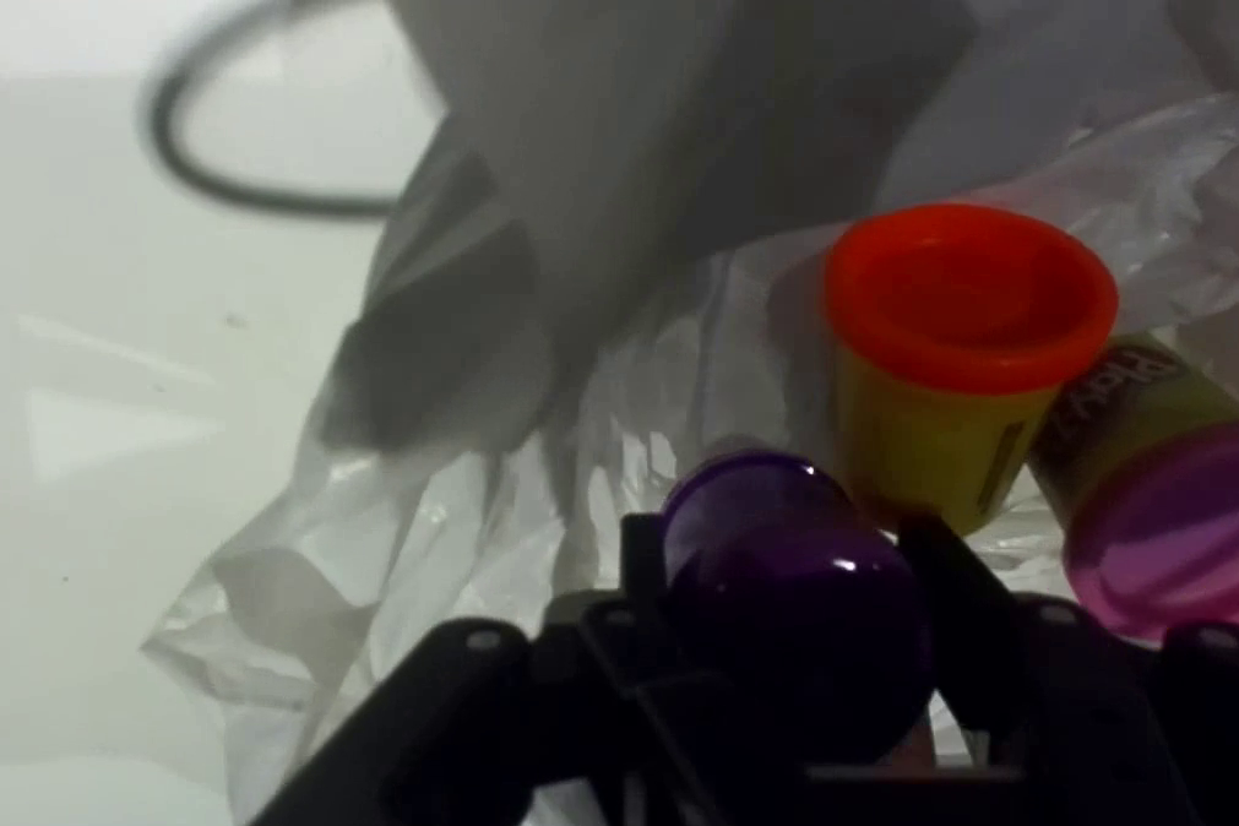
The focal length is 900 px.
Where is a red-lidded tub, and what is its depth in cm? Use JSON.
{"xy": [967, 367], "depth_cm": 14.5}
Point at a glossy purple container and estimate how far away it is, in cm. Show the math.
Position in the image: (803, 613)
Opposite edges: (678, 486), (913, 721)
Apparent span = √((913 - 678)² + (721 - 486)²) = 332 px
Real span ≈ 5.5 cm
Distance = focal length × real span / apparent span = 900 × 5.5 / 332 = 14.9 cm
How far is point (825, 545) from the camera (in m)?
0.14
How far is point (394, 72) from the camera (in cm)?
16.8
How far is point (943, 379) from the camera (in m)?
0.15
